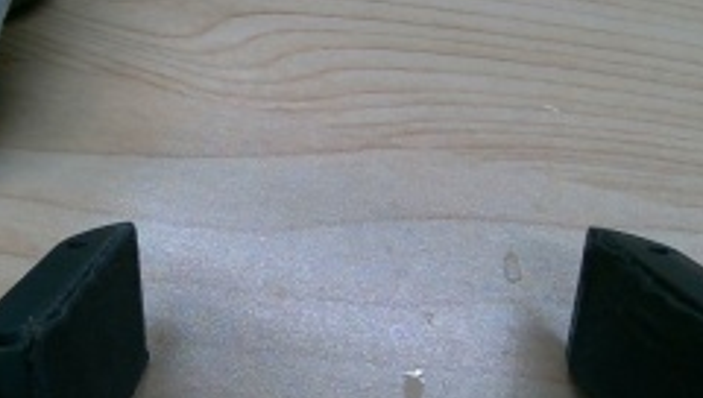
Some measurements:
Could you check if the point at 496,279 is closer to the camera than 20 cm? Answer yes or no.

Yes

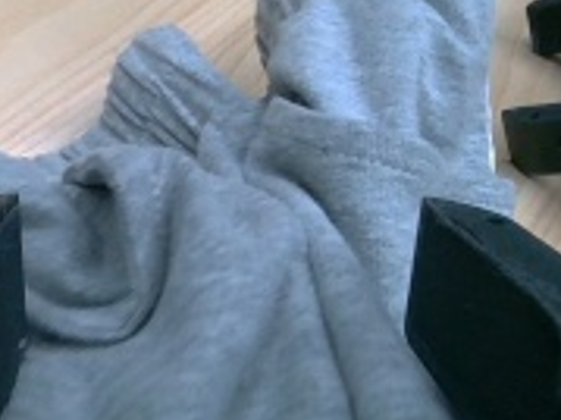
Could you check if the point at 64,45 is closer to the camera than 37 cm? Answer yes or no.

Yes

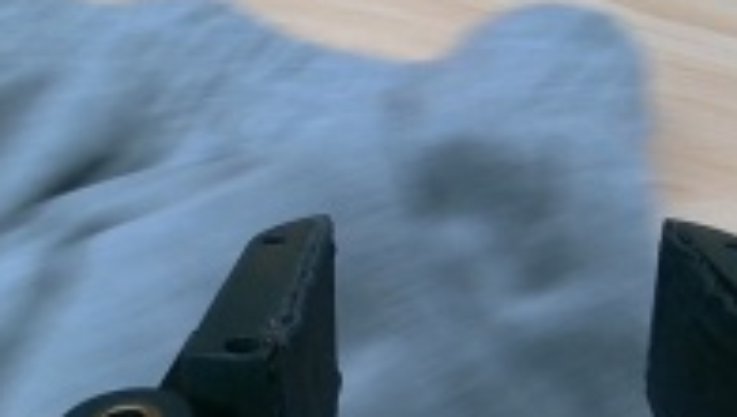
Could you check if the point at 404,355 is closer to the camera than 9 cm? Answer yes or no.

No

